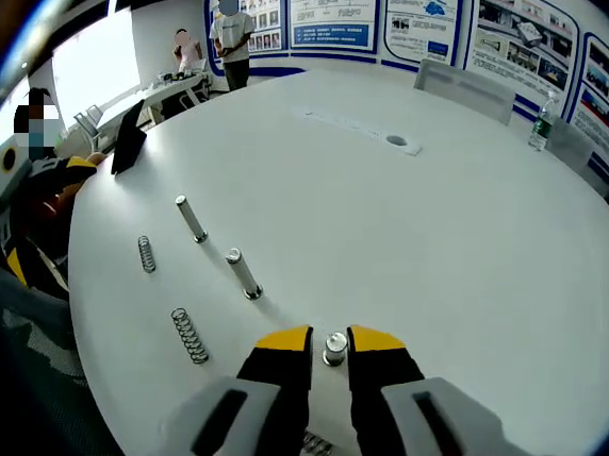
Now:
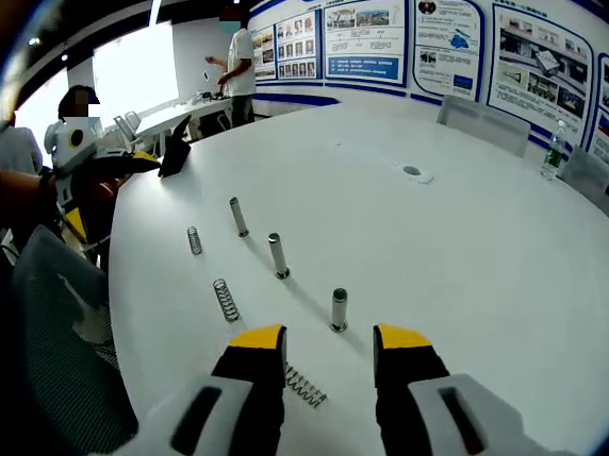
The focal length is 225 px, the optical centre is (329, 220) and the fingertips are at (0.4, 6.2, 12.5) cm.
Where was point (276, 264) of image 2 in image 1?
[243, 283]
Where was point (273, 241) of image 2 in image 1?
[234, 260]
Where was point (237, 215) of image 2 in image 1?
[190, 217]
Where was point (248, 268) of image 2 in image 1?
[211, 284]
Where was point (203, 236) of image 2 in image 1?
[156, 247]
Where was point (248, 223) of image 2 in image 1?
[207, 223]
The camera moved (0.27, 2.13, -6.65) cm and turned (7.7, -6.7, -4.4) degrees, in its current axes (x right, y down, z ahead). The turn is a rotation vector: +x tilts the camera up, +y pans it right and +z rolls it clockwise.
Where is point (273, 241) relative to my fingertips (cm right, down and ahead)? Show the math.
In image 1: (234, 260)
Lens distortion: small
Corrected for the turn = (234, 260) rotated by (-7.7, 6.7, 4.4) degrees = (257, 283)
Shift in y = 283 − 241 = 42 px
Pixels from centre = 283 − 220 = 63 px
Depth = (focal length × move down − pixels from centre × move ahead) / shift = (225 × 2.13 − 63 × (-6.65)) / 42 = (479.25 − (-418.95)) / 42 = 898.2 / 42 = 21.4 cm
Right of the camera ≈ -5.5 cm
Down from the camera ≈ 2.1 cm
Offset = (right, down, depth) − fingertips = (-5.5, 2.1, 21.4) − (0.4, 6.2, 12.5) = (-5.9, -4.1, 8.9) cm
Would closing now pinch that exact spot? no
